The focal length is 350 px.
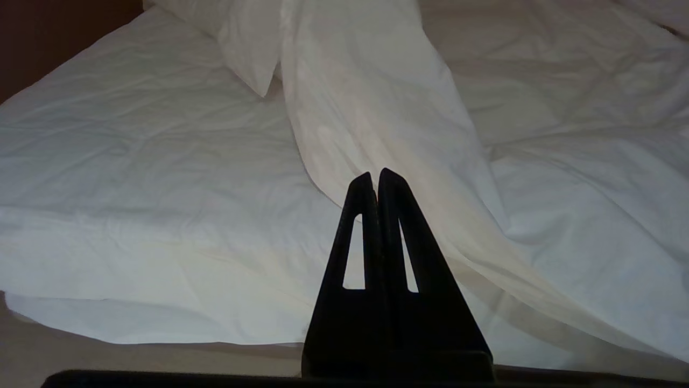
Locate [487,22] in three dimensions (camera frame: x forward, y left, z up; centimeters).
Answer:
(73.1, -29.3, 36.9)

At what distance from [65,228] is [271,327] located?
318mm

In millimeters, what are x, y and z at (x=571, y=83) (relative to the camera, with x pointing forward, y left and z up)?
(551, -354, 183)

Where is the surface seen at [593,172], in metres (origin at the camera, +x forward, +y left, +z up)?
(0.355, -0.250, 0.027)

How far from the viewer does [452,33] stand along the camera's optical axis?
69.6 centimetres

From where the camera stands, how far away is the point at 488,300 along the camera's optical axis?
44.5 cm

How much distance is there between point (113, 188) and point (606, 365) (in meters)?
0.726

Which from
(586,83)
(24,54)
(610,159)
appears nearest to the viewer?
(610,159)

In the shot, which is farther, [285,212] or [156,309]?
[156,309]

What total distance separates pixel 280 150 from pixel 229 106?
0.169 meters

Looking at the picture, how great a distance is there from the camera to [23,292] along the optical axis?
598mm

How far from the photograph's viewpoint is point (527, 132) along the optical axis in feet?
1.554

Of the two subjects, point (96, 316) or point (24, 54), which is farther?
point (24, 54)

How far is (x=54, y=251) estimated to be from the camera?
1.675 ft

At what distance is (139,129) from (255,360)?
0.584 meters

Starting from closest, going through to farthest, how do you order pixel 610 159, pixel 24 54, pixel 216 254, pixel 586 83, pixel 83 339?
pixel 610 159, pixel 216 254, pixel 586 83, pixel 83 339, pixel 24 54

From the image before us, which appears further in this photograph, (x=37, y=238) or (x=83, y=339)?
(x=83, y=339)

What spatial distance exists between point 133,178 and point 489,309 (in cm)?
51.2

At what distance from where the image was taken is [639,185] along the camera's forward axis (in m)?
0.351

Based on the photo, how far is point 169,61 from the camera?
2.408 ft

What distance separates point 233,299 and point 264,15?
0.434m

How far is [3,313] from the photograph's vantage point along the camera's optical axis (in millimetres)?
948

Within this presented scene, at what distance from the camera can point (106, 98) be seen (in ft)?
2.058
